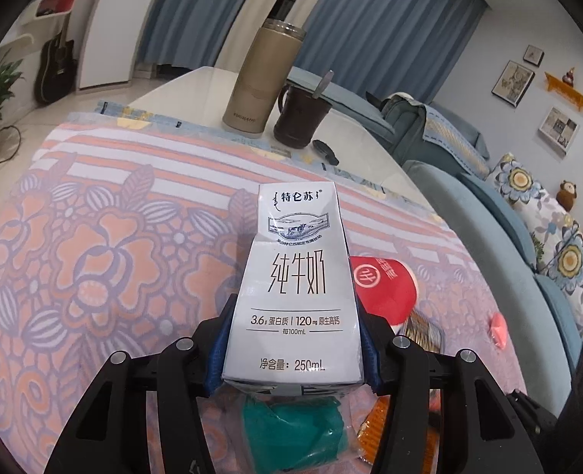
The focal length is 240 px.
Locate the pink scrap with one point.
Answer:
[497,328]

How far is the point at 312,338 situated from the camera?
0.088 m

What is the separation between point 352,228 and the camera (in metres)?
0.264

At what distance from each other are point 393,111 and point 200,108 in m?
1.208

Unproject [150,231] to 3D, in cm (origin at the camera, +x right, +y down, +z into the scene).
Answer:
(-10.2, -0.4, 14.9)

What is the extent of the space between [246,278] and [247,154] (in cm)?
21.3

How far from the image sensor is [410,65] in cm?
159.7

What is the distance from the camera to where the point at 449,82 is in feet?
5.341

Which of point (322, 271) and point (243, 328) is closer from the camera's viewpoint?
point (243, 328)

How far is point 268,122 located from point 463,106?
2.186m

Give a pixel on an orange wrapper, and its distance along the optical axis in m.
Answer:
[373,435], 0.106 m

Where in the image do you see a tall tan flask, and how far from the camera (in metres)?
(262, 81), 0.278 metres

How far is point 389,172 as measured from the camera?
536 mm

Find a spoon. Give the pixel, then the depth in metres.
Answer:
(323,84), 0.277 metres

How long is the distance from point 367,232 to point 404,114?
3.818 feet

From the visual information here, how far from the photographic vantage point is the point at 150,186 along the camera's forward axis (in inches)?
7.03

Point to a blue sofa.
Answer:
(505, 223)

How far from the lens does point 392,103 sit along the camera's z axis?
3.785 feet

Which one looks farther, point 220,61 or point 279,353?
point 220,61

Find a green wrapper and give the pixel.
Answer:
(294, 426)

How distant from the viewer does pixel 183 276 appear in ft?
0.458

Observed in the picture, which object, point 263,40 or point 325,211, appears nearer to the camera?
point 325,211

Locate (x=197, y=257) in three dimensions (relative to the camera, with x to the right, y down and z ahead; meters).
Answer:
(-0.065, 0.014, 0.155)
